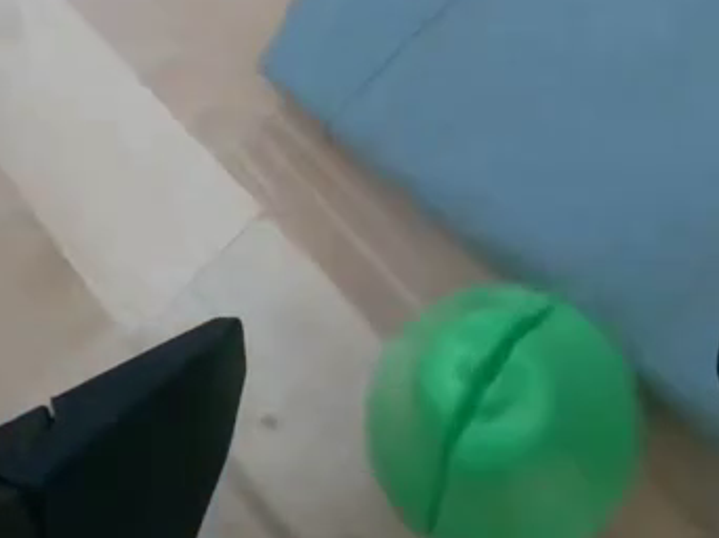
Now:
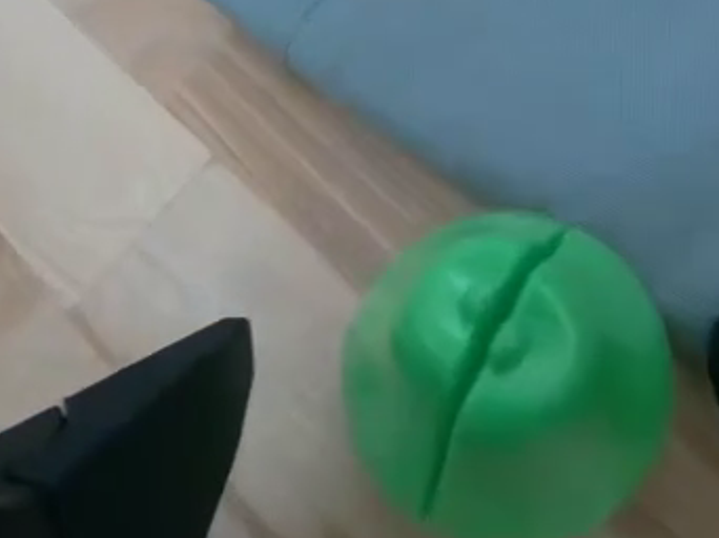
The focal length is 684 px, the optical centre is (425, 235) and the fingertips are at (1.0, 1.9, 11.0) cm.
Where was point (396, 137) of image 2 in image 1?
[424, 206]
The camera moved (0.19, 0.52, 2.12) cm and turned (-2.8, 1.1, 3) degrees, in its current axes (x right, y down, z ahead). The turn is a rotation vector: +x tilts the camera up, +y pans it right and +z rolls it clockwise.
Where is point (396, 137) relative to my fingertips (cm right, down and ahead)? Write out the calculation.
Same point in image 1: (424, 206)
Lens distortion: small
With the camera's turn undone = (424, 206) rotated by (2.8, -1.1, -3) degrees = (408, 173)
Shift in y = 173 − 137 = 36 px
Pixels from centre = 173 − 235 = -62 px
Depth = (focal length × move down − pixels from centre × move ahead) ÷ shift = (684 × 0.52 − (-62) × 2.12) ÷ 36 = (355.68 − (-131.44)) ÷ 36 = 487.12 ÷ 36 = 13.5 cm
Right of the camera = (x − centre x) × depth ÷ focal length = (396 − 425) × 13.5 ÷ 684 = -0.6 cm
Down from the camera = (y − centre y) × depth ÷ focal length = (137 − 235) × 13.5 ÷ 684 = -1.9 cm
Offset = (right, down, depth) − fingertips = (-0.6, -1.9, 13.5) − (1.0, 1.9, 11.0) = (-1.6, -3.8, 2.5) cm
Between the fingers? no
